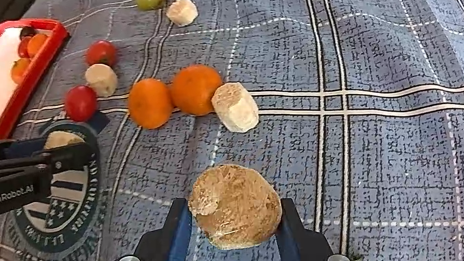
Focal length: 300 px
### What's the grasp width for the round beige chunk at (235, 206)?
The real-world width of the round beige chunk at (235, 206) is close to 3.1 centimetres.

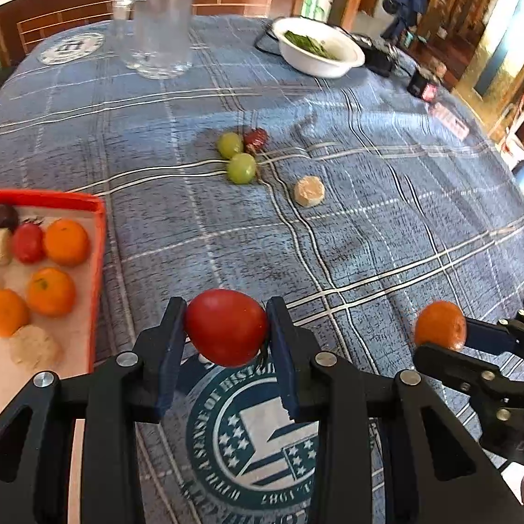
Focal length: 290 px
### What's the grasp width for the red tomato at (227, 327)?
The real-world width of the red tomato at (227, 327) is close to 3.4 centimetres.

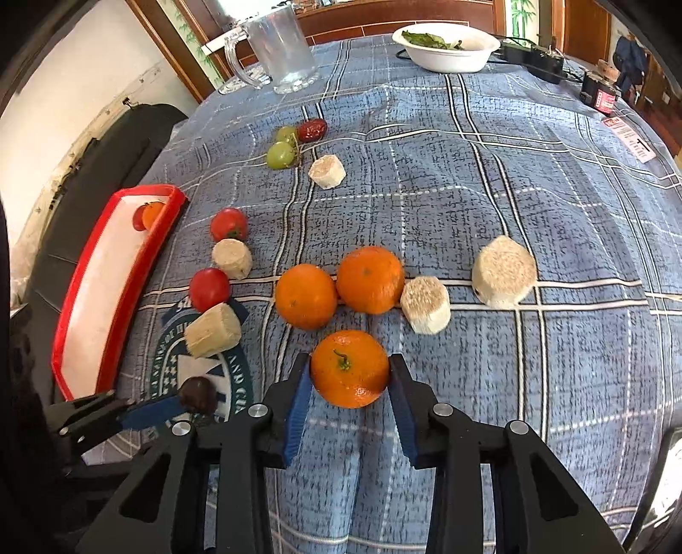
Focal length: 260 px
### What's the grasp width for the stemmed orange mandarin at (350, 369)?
The real-world width of the stemmed orange mandarin at (350, 369) is close to 3.3 centimetres.

